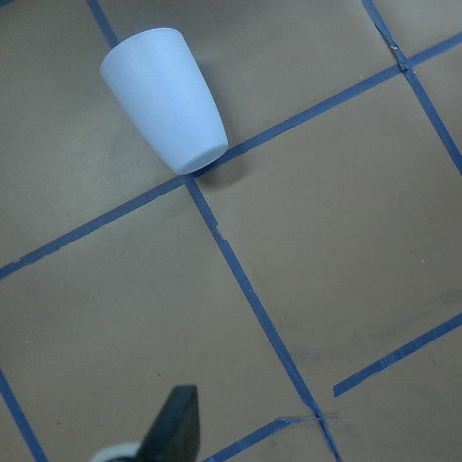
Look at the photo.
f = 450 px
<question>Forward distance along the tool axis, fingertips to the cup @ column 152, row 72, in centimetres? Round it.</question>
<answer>22 cm from the fingertips.</answer>
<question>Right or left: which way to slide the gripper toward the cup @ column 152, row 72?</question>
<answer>Left.</answer>
